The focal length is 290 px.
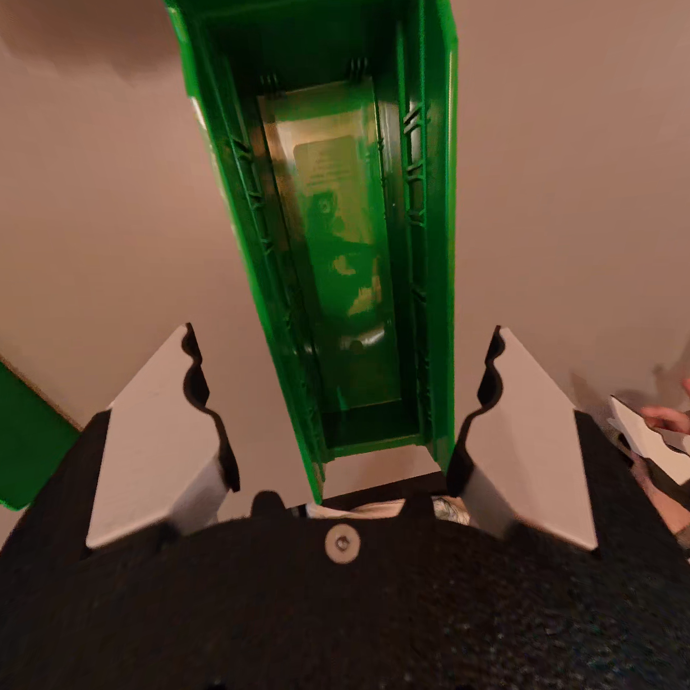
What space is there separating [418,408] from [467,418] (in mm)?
168

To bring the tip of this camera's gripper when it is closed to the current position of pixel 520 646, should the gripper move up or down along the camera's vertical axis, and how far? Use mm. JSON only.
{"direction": "down", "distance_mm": 56}

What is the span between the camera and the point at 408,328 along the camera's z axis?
0.225 meters

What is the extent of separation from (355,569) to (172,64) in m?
0.336

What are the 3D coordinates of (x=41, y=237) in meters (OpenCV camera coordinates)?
(-0.279, -0.099, 0.266)

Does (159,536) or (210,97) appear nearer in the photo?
(159,536)

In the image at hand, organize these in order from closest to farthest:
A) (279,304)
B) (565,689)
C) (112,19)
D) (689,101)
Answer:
(565,689) < (279,304) < (112,19) < (689,101)

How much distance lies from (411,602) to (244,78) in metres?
0.232

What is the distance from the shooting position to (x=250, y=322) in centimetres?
31.7

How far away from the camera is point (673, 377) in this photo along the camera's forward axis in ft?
1.275

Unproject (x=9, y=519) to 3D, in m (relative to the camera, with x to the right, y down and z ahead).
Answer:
(-0.482, 0.251, 0.416)

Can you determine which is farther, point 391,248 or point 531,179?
point 531,179

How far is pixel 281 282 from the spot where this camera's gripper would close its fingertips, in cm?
5.6

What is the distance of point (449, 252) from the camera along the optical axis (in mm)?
143

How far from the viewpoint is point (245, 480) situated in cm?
41.7

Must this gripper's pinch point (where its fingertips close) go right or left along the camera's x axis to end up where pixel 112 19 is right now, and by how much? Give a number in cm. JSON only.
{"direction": "left", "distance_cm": 16.9}

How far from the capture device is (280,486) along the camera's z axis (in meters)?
0.427

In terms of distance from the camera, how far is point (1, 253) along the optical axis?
10.62 inches

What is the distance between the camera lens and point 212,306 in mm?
306

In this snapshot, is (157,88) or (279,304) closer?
(279,304)

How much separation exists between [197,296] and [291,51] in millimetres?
221

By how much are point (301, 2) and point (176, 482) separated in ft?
0.599

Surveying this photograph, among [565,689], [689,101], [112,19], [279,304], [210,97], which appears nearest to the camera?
[565,689]

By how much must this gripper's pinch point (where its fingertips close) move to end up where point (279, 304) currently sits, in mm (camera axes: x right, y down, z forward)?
(-39, -9, 18)

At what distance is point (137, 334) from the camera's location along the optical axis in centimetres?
31.3

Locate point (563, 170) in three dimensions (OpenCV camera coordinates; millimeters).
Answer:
(206, -165, 273)

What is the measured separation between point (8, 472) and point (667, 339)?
74.4 centimetres
